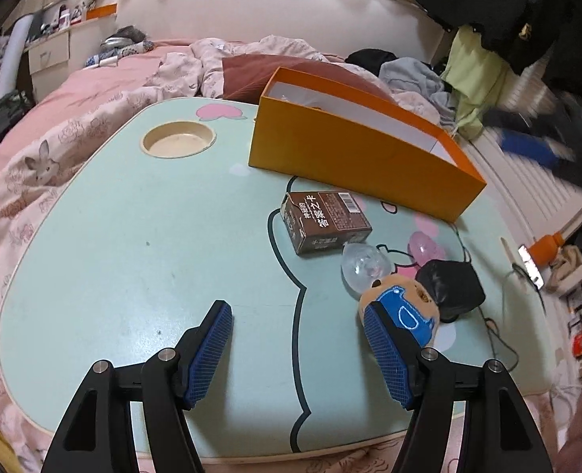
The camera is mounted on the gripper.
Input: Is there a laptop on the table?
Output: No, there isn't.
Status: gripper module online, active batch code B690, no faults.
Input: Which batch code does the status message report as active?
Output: B690
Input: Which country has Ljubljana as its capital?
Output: Slovenia
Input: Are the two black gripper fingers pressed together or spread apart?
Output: The two gripper fingers are spread apart.
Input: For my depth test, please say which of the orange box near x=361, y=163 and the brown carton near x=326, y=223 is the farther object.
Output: I'd go with the orange box.
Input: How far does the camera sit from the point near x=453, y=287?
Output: About 5.6 inches from the camera.
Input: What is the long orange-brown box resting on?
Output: The long orange-brown box is resting on the pale green table.
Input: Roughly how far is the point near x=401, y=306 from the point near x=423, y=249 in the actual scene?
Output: Estimated: 3.4 inches.
